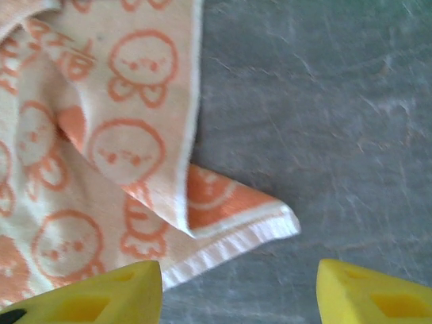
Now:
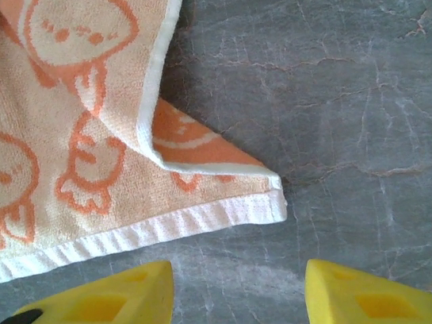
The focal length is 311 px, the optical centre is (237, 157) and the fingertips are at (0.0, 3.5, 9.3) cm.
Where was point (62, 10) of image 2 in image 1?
[112, 140]
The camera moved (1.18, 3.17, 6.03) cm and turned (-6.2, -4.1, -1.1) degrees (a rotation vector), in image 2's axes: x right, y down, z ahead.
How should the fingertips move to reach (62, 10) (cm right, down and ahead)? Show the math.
In image 1: (112, 140)
Lens distortion: small
Without the rotation = (112, 140) rotated by (6.2, 4.1, 1.1) degrees = (137, 105)
Disparity in y = 105 − 10 = 95 px
Pixels from centre = 105 − 157 = -52 px
Depth = (focal length × move down − pixels from centre × move ahead) / disparity = (311 × 3.17 − (-52) × 6.03) / 95 = (985.87 − (-313.56)) / 95 = 1299.43 / 95 = 13.7 cm
Right of the camera ≈ -7.8 cm
Down from the camera ≈ -6.6 cm
Offset = (right, down, depth) − fingertips = (-7.8, -6.6, 13.7) − (0.0, 3.5, 9.3) = (-7.8, -10.1, 4.4) cm
Between the fingers? no
